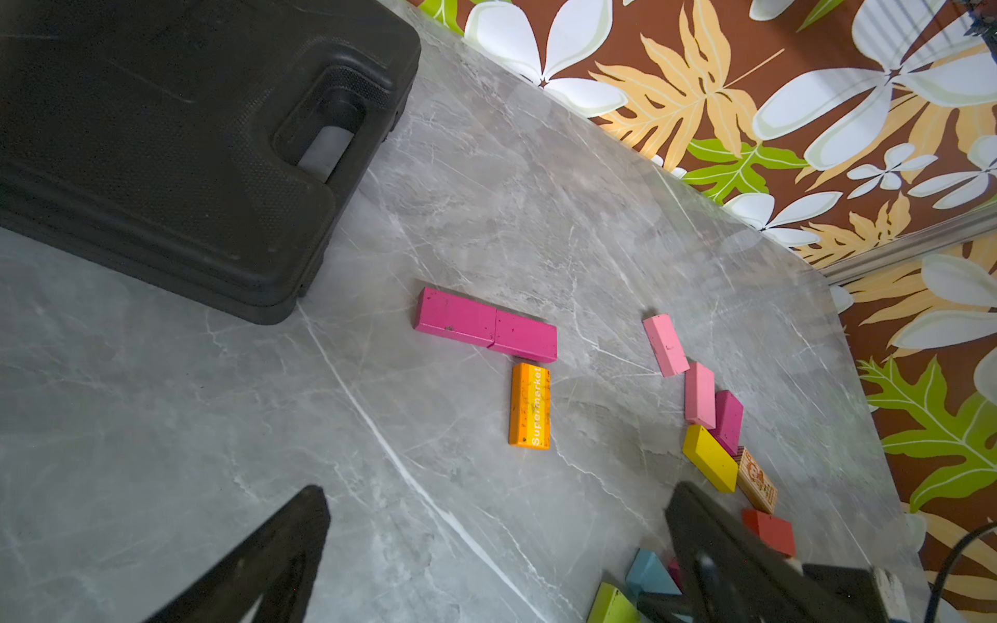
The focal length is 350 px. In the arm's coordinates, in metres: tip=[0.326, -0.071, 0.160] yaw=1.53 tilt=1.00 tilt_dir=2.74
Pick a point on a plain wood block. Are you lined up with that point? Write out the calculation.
Plain wood block: pixel (758, 481)
Spot straight below the gripper: (378, 494)
Error right in the picture ≈ 0.384 m
Error up in the picture ≈ 0.006 m
Picture right, in the arm's axes = (cos(yaw), sin(yaw)) = (cos(1.53), sin(1.53)) = (0.041, 0.999)
Picture up, in the arm's axes = (-sin(yaw), cos(yaw)) = (-0.999, 0.041)
Move = error right × picture right + error up × picture up = 0.384 × (0.041, 0.999) + 0.006 × (-0.999, 0.041) = (0.010, 0.384) m
Target = tip + move = (0.326, -0.071) + (0.010, 0.384) = (0.336, 0.313) m
Distance to move = √(0.010² + 0.384²) = 0.384 m
Lined up (within 0.02 m)? 0.384 ≥ 0.02, so no
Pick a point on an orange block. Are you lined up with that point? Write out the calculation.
Orange block: pixel (530, 406)
Spot straight below the gripper: (378, 494)
Error right in the picture ≈ 0.101 m
Error up in the picture ≈ 0.055 m
Picture right, in the arm's axes = (cos(yaw), sin(yaw)) = (cos(1.53), sin(1.53)) = (0.041, 0.999)
Picture up, in the arm's axes = (-sin(yaw), cos(yaw)) = (-0.999, 0.041)
Move = error right × picture right + error up × picture up = 0.101 × (0.041, 0.999) + 0.055 × (-0.999, 0.041) = (-0.051, 0.103) m
Target = tip + move = (0.326, -0.071) + (-0.051, 0.103) = (0.275, 0.032) m
Distance to move = √((-0.051)² + 0.103²) = 0.115 m
Lined up (within 0.02 m)? 0.115 ≥ 0.02, so no
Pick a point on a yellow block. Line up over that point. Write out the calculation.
Yellow block: pixel (709, 458)
Spot straight below the gripper: (378, 494)
Error right in the picture ≈ 0.308 m
Error up in the picture ≈ 0.025 m
Picture right, in the arm's axes = (cos(yaw), sin(yaw)) = (cos(1.53), sin(1.53)) = (0.041, 0.999)
Picture up, in the arm's axes = (-sin(yaw), cos(yaw)) = (-0.999, 0.041)
Move = error right × picture right + error up × picture up = 0.308 × (0.041, 0.999) + 0.025 × (-0.999, 0.041) = (-0.012, 0.309) m
Target = tip + move = (0.326, -0.071) + (-0.012, 0.309) = (0.314, 0.238) m
Distance to move = √((-0.012)² + 0.309²) = 0.309 m
Lined up before moving (within 0.02 m)? 0.309 ≥ 0.02, so no
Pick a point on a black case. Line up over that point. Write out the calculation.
Black case: pixel (161, 134)
Spot straight below the gripper: (378, 494)
Error right in the picture ≈ -0.132 m
Error up in the picture ≈ 0.142 m
Picture right, in the arm's axes = (cos(yaw), sin(yaw)) = (cos(1.53), sin(1.53)) = (0.041, 0.999)
Picture up, in the arm's axes = (-sin(yaw), cos(yaw)) = (-0.999, 0.041)
Move = error right × picture right + error up × picture up = -0.132 × (0.041, 0.999) + 0.142 × (-0.999, 0.041) = (-0.147, -0.126) m
Target = tip + move = (0.326, -0.071) + (-0.147, -0.126) = (0.179, -0.197) m
Distance to move = √((-0.147)² + (-0.126)²) = 0.194 m
Lined up before moving (within 0.02 m)? 0.194 ≥ 0.02, so no
